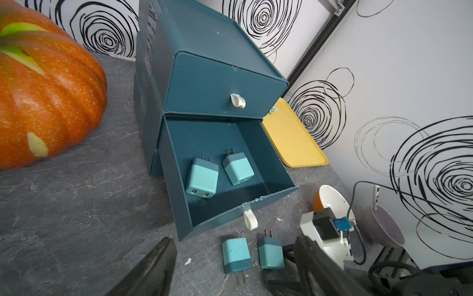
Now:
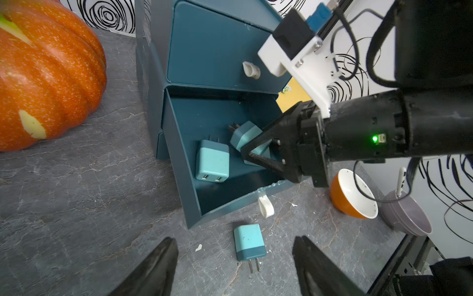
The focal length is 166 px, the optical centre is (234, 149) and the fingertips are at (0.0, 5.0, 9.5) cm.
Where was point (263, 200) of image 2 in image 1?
[248, 214]
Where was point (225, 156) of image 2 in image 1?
[214, 174]
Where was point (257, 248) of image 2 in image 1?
[243, 261]
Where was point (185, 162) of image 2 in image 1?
[178, 180]
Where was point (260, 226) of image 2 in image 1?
[247, 240]
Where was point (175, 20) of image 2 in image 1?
[175, 65]
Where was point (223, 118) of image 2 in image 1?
[213, 139]
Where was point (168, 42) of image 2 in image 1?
[168, 80]
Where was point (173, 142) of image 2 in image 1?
[168, 161]
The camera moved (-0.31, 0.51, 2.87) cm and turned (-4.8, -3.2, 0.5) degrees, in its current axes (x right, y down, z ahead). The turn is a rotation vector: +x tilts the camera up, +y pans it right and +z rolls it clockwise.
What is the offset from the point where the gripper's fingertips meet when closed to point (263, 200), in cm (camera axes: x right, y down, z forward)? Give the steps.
Same point in image 1: (248, 214)
Lens distortion: small
Without the rotation = (248, 214) rotated by (4.8, 3.2, -0.5) degrees = (257, 199)
Shift in x = 257 - 263 = -6 px, too small to triangulate
Depth by eye ≈ 20.5 cm
Right of the camera ≈ 3.6 cm
Down from the camera ≈ 5.9 cm
Offset = (right, down, depth) - fingertips = (3.6, 5.9, 20.5) - (0.0, 5.0, 9.5) = (3.6, 0.9, 11.0) cm
Between the fingers? no
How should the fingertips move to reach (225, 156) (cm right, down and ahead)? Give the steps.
Same point in image 1: (214, 174)
Lens distortion: small
Without the rotation = (214, 174) rotated by (4.8, 3.2, -0.5) degrees = (224, 160)
Shift in y = 160 - 156 = 4 px, too small to triangulate
Depth by eye ≈ 22.2 cm
Right of the camera = (x - centre x) * depth / focal length = (225 - 234) * 22.2 / 166 = -1.2 cm
Down from the camera = (y - centre y) * depth / focal length = (156 - 149) * 22.2 / 166 = 0.9 cm
Offset = (right, down, depth) - fingertips = (-1.2, 0.9, 22.2) - (0.0, 5.0, 9.5) = (-1.2, -4.1, 12.7) cm
Between the fingers? no
